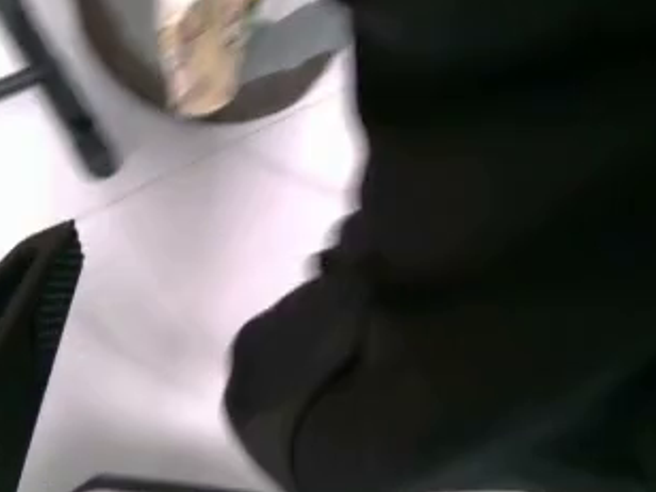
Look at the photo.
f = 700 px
(1) What is the depth value of the spot at pixel (167, 454)?
A: 276.8 inches B: 127.4 inches C: 58.7 inches D: 27.0 inches
Solution: D: 27.0 inches
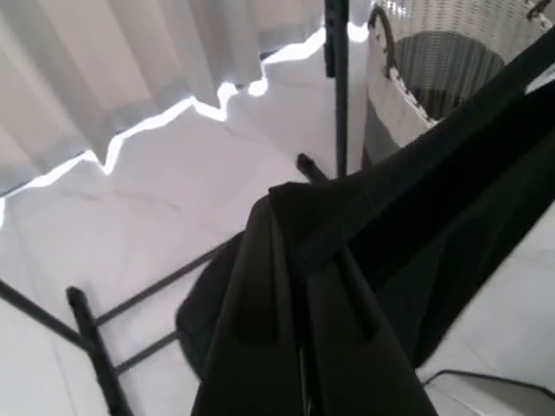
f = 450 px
(2) What is the depth value of the spot at pixel (161, 269)?
A: 28.4 inches B: 45.5 inches
Solution: B: 45.5 inches
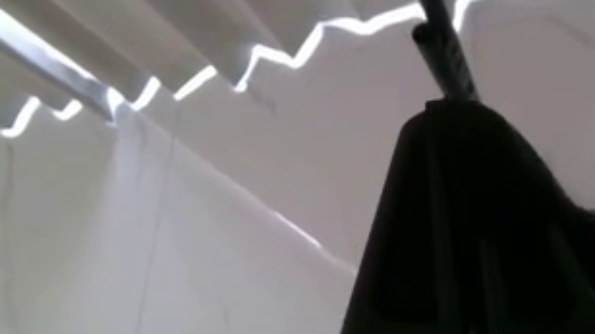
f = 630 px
(3) What is the depth value of the spot at pixel (387, 22)?
A: 126.8 inches B: 12.7 inches C: 27.4 inches D: 58.9 inches
Solution: D: 58.9 inches
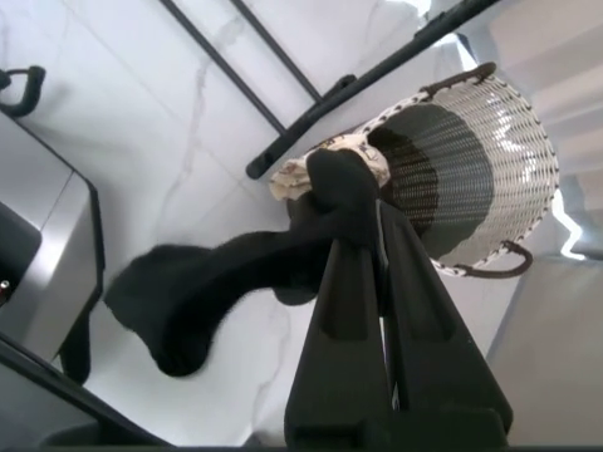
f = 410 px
(4) What is the depth value of the spot at pixel (185, 409)?
A: 55.5 inches B: 34.6 inches C: 21.6 inches D: 13.5 inches
Solution: B: 34.6 inches
